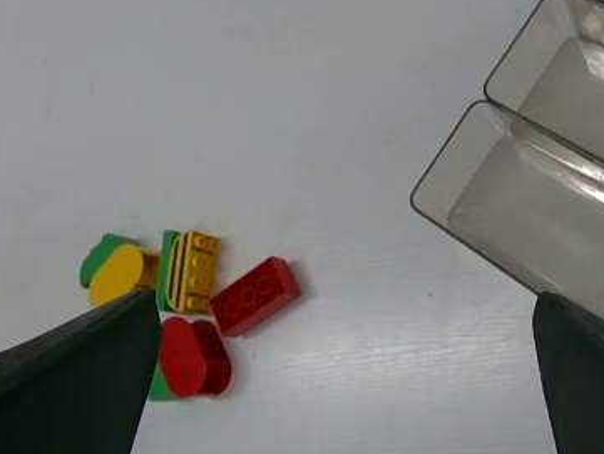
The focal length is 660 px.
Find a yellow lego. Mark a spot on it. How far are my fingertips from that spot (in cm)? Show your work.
Where the fingertips would meet: at (343, 309), depth ≈ 14.9 cm
Yellow lego: at (193, 262), depth ≈ 49.9 cm
Forward = object depth - fingertip depth = 49.9 - 14.9 = 35.0 cm
Right of the fingertips ≈ -12.8 cm
Down from the fingertips ≈ 0.9 cm
Distance = sqrt(forward^2 + right^2 + down^2) = sqrt(35.0^2 + (-12.8)^2 + 0.9^2) = 37.3 cm
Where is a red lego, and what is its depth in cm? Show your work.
Location: (266, 288)
Edge pixels: (217, 323), (291, 272)
Size in the image = sqrt((291 - 217)^2 + (323 - 272)^2) = 90 px
Actual size ≈ 7.0 cm
Depth = focal length * actual size / size in the image = 660 * 7.0 / 90 = 51.3 cm
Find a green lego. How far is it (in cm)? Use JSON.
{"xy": [111, 242], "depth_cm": 53.8}
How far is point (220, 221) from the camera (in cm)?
53.0
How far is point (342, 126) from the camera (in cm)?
49.8
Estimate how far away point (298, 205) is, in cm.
50.0
